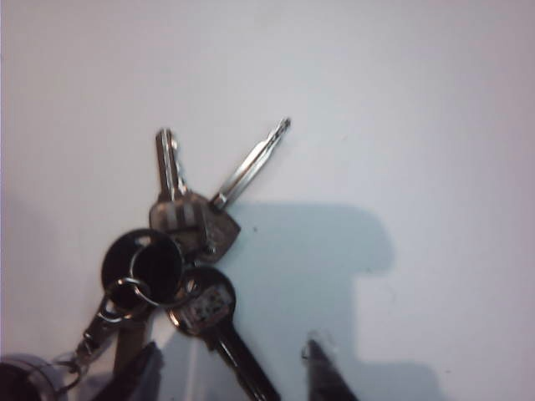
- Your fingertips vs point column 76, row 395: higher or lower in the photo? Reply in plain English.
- The fingertips are higher in the photo.
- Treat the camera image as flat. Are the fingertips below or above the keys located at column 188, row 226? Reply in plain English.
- In the camera image, the fingertips are below the keys located at column 188, row 226.
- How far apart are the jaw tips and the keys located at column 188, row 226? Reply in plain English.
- 48 millimeters from the fingertips.
